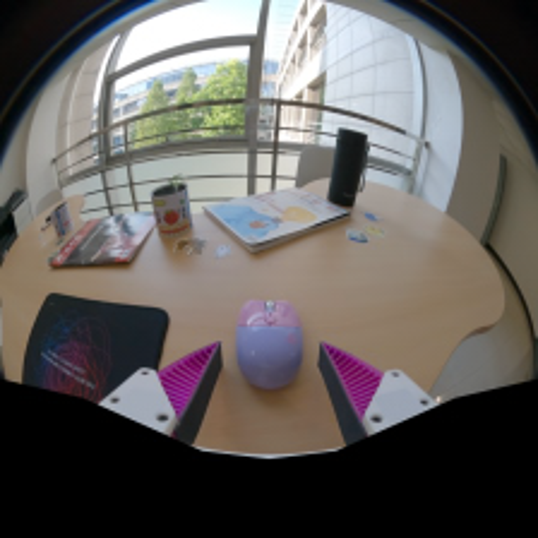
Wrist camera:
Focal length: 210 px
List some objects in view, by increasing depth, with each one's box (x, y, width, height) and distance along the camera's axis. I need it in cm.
1. purple computer mouse: [235, 300, 68, 89]; 17.3 cm
2. small colorful sticker: [216, 245, 15, 14]; 33.7 cm
3. small colorful sticker: [173, 240, 17, 12]; 34.1 cm
4. small colorful sticker: [192, 238, 15, 17]; 34.9 cm
5. red and gray magazine: [50, 211, 106, 56]; 35.4 cm
6. small colorful sticker: [346, 228, 21, 15]; 41.2 cm
7. small colorful sticker: [365, 226, 19, 12]; 43.5 cm
8. black cylindrical speaker: [327, 130, 40, 77]; 45.8 cm
9. gray chair: [295, 144, 39, 43]; 113.0 cm

